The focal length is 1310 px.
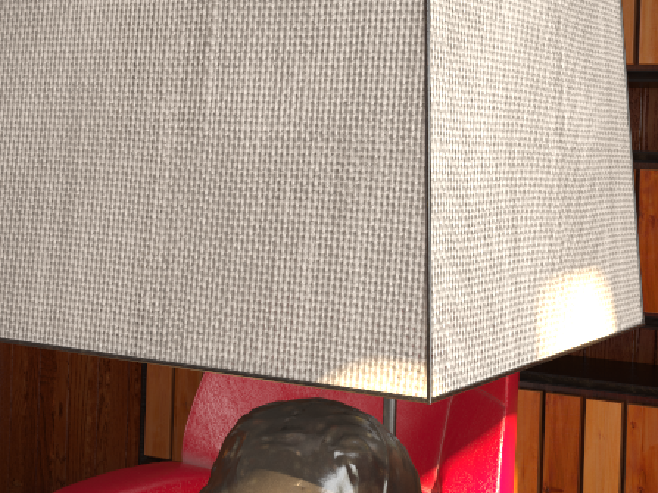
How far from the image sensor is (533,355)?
2.19ft

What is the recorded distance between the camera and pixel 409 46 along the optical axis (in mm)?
570

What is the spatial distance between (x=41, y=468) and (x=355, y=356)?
3.78 m

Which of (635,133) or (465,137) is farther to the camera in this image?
(635,133)

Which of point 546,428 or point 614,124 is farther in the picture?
point 546,428

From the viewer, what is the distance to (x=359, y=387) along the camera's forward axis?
0.58 m

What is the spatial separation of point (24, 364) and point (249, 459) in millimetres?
3578

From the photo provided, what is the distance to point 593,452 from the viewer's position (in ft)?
9.68

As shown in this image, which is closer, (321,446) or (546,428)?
(321,446)

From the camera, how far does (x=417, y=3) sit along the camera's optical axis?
1.87ft

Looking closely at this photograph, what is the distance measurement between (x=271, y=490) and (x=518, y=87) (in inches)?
10.4

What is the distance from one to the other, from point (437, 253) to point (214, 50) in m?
0.15

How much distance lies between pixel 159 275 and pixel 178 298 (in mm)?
16

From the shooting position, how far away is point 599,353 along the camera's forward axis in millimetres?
3260

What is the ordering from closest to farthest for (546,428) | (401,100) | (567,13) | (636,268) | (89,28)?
(401,100) → (89,28) → (567,13) → (636,268) → (546,428)

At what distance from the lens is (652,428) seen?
2.88 meters

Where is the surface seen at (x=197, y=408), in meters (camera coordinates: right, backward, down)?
(-0.23, -2.31, 0.28)

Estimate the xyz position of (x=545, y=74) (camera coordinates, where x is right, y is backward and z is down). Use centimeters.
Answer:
(12, -69, -9)

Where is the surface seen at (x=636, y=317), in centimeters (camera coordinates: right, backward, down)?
(19, -82, 4)

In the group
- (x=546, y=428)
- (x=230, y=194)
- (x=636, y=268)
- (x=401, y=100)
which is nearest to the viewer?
(x=401, y=100)

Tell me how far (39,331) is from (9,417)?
3716 millimetres

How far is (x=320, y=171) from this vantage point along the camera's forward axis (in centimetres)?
59

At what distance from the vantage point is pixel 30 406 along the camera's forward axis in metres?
4.20
